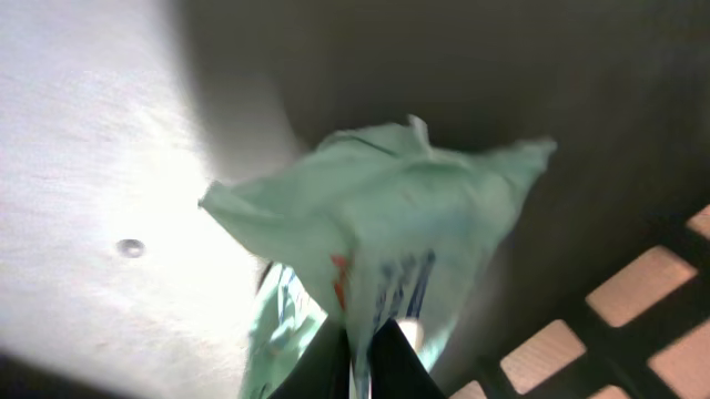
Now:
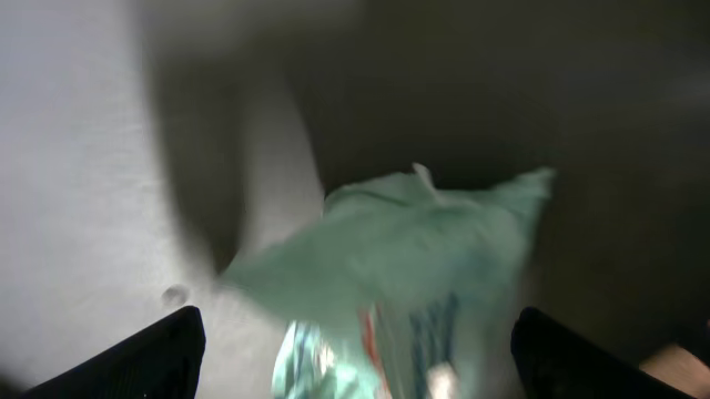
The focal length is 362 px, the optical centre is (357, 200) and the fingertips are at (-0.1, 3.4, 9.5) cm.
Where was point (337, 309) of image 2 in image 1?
[309, 251]
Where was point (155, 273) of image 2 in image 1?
[110, 221]
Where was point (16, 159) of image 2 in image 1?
out of view
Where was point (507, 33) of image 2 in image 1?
out of view
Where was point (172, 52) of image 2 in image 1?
out of view
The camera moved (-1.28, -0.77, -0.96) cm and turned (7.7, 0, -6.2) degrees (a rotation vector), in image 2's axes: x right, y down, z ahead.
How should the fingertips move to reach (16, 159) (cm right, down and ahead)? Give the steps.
In image 1: out of view, so can't triangulate
Estimated depth ≈ 8.7 cm
Right of the camera = (x − centre x) × depth ÷ focal length = (16 − 357) × 8.7 ÷ 362 = -8.2 cm
Down from the camera = (y − centre y) × depth ÷ focal length = (159 − 200) × 8.7 ÷ 362 = -1.0 cm
Offset = (right, down, depth) − fingertips = (-8.2, -1.0, 8.7) − (-0.1, 3.4, 9.5) = (-8.1, -4.4, -0.8) cm
Between the fingers? no
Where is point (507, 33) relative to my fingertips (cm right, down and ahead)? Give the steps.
In image 1: out of view, so can't triangulate
Estimated depth ≈ 8.6 cm
Right of the camera = (x − centre x) × depth ÷ focal length = (507 − 357) × 8.6 ÷ 362 = 3.6 cm
Down from the camera = (y − centre y) × depth ÷ focal length = (33 − 200) × 8.6 ÷ 362 = -4.0 cm
Offset = (right, down, depth) − fingertips = (3.6, -4.0, 8.6) − (-0.1, 3.4, 9.5) = (3.7, -7.4, -0.9) cm
Between the fingers? no
